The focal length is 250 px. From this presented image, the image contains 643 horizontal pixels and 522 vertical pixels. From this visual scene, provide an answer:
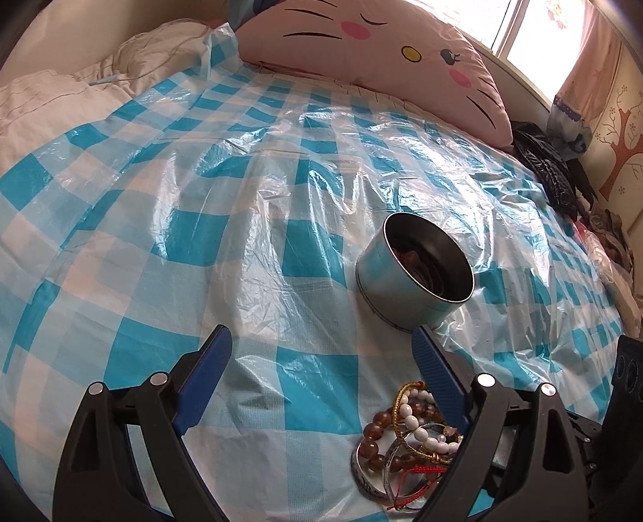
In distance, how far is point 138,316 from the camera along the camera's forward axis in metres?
0.13

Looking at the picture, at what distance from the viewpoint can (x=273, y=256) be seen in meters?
0.19

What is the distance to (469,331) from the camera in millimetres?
207

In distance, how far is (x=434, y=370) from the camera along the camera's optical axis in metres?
0.09

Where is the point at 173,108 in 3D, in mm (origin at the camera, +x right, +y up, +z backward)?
(-244, 252, -302)

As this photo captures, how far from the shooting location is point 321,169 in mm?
283

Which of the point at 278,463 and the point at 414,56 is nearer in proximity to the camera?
the point at 278,463

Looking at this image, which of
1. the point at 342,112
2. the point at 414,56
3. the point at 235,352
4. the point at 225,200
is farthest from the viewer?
the point at 414,56

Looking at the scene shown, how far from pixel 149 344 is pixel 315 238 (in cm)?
15.2

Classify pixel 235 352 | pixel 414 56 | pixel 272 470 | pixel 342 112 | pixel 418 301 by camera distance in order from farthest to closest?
pixel 414 56 → pixel 342 112 → pixel 418 301 → pixel 235 352 → pixel 272 470

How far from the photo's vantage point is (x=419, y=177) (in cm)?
36.9

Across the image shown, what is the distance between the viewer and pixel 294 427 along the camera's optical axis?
0.11 metres

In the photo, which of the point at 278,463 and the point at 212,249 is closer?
the point at 278,463

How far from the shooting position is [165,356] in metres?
0.12

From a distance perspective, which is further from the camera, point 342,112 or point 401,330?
point 342,112

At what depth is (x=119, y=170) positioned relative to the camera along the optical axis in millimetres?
185

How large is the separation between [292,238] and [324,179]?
0.10 m

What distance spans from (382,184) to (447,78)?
0.68 metres

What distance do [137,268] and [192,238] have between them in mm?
53

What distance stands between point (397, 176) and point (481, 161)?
458mm

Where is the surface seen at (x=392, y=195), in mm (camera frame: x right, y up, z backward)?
(92, 83, -305)

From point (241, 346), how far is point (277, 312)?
0.04m

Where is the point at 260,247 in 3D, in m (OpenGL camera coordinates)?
(-0.047, 0.011, -0.190)
